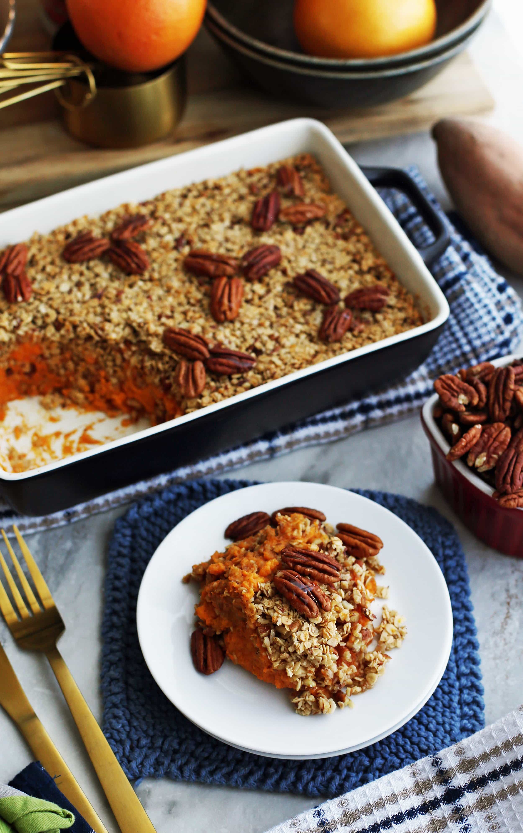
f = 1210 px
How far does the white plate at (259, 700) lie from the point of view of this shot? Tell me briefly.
Roughly 0.616 metres.
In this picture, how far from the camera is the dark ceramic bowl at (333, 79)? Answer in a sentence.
The dark ceramic bowl at (333, 79) sits about 0.771 metres away.
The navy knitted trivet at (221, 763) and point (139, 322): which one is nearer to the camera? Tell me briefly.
The navy knitted trivet at (221, 763), I think.
